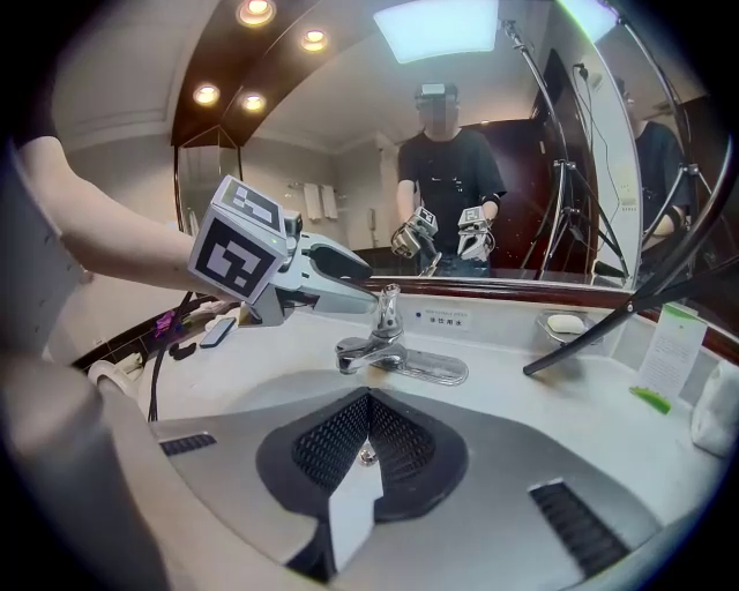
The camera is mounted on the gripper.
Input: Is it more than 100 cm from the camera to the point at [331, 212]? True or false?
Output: True.
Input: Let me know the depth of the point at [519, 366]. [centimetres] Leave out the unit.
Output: 23.8
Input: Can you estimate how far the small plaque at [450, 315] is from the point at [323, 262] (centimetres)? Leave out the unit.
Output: 25.3
